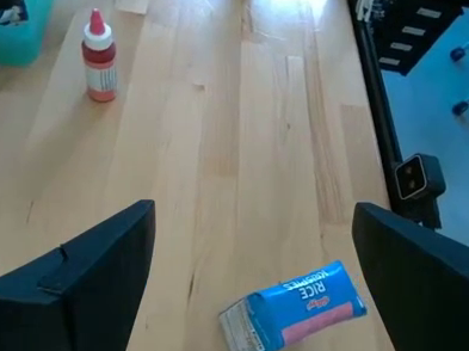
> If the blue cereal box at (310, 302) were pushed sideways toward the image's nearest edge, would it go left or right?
right
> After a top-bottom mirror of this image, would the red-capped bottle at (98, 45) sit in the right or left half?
left
